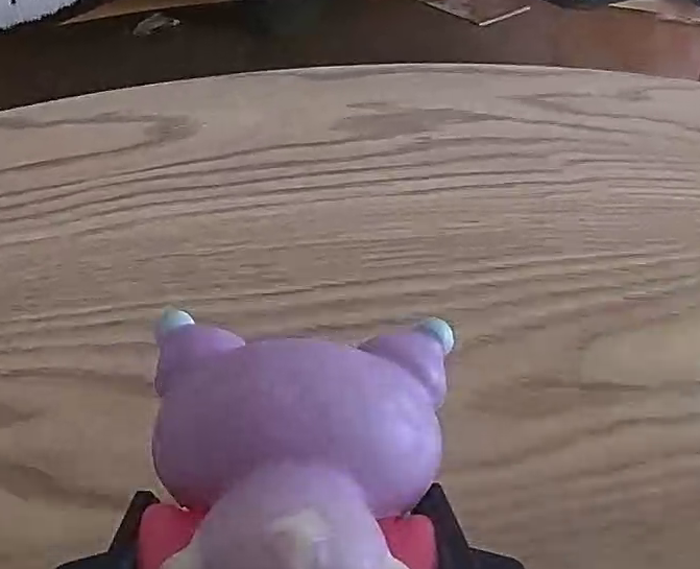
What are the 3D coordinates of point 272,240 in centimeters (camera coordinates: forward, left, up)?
(23.2, 2.8, 1.6)

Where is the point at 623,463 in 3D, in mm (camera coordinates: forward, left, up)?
(179, -85, -52)

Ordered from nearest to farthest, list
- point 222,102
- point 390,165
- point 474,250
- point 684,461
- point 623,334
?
point 684,461 → point 623,334 → point 474,250 → point 390,165 → point 222,102

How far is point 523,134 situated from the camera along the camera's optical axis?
29.3 centimetres

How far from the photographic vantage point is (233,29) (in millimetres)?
1302

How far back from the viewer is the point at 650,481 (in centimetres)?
17.5

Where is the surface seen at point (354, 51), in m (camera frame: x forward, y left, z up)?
(1.287, -0.017, 0.488)

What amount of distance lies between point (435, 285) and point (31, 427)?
5.55 inches

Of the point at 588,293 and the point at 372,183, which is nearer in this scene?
the point at 588,293

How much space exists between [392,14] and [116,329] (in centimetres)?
138.0

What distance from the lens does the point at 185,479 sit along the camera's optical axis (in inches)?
3.98

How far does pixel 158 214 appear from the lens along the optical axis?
239 millimetres

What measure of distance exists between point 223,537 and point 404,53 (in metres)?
1.33

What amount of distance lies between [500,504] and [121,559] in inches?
4.46

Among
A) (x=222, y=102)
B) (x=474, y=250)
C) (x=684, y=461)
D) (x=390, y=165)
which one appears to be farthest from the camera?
(x=222, y=102)

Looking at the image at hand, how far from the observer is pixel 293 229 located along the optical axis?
23.7 centimetres

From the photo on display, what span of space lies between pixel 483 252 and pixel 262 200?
0.09 metres

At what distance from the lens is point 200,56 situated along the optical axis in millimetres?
1232

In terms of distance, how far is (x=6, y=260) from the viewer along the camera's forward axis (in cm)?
21.9

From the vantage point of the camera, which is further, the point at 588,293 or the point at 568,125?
the point at 568,125

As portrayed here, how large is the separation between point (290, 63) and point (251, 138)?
1.04 m

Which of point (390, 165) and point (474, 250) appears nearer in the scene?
point (474, 250)

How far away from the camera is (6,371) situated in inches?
7.32
